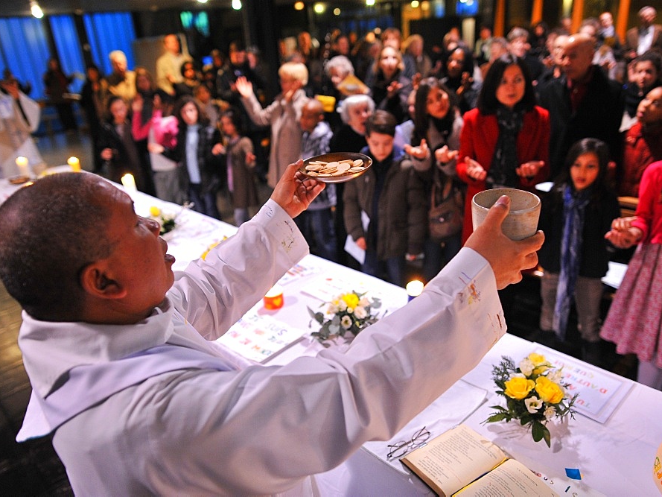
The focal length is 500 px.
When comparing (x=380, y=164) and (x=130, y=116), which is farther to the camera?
(x=130, y=116)

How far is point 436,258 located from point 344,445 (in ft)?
8.68

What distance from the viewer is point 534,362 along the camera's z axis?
1528 mm

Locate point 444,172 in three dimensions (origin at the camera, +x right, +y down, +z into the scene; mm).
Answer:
(717, -478, 3165)

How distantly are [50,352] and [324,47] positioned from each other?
28.2 feet

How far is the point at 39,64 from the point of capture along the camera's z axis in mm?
12708

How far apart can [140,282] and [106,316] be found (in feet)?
0.27

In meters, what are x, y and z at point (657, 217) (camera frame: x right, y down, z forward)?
(1.51, -0.14, 2.31)

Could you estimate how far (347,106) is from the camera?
3.64m

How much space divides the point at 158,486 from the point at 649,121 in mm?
3389

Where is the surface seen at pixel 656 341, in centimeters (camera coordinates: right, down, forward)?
(157, 45, 242)

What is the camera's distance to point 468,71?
559 centimetres

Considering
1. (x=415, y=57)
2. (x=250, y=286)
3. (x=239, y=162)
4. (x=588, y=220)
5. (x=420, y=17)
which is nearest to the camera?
(x=250, y=286)

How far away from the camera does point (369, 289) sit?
231 cm

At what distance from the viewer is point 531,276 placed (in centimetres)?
353

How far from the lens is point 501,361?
173 centimetres

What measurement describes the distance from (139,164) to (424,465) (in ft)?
16.3

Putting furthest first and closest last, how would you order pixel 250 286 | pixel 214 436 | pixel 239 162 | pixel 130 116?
pixel 130 116 > pixel 239 162 > pixel 250 286 > pixel 214 436

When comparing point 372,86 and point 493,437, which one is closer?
point 493,437

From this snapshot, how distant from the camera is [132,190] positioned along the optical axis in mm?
3799

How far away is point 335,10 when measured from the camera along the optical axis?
510 inches

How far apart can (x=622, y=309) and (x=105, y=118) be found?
17.6 ft

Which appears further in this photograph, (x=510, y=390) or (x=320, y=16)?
(x=320, y=16)
